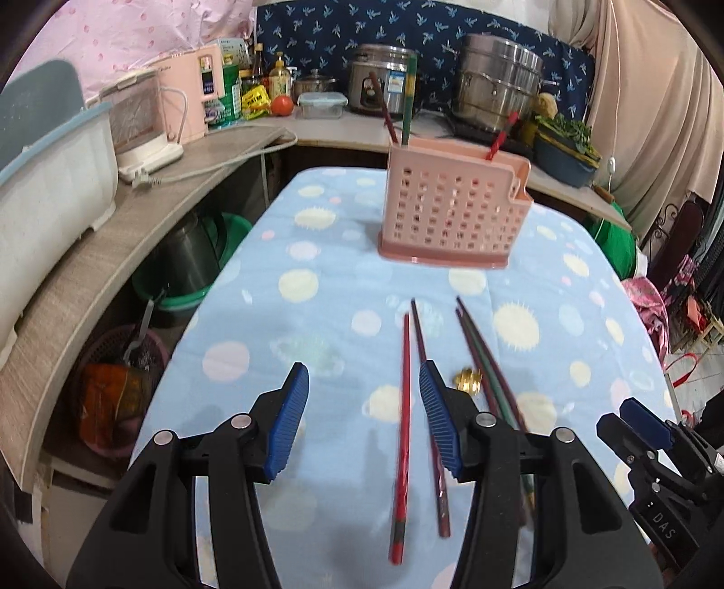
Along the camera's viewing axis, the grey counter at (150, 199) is 0.31 metres out.
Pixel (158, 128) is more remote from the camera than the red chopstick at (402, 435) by 0.20 metres.
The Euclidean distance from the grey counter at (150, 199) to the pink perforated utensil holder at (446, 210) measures 0.42 metres.
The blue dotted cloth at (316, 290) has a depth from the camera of 0.31 metres.
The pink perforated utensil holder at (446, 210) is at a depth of 0.29 metres.
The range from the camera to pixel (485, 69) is 0.54 metres.
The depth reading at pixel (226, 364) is 0.23 metres.
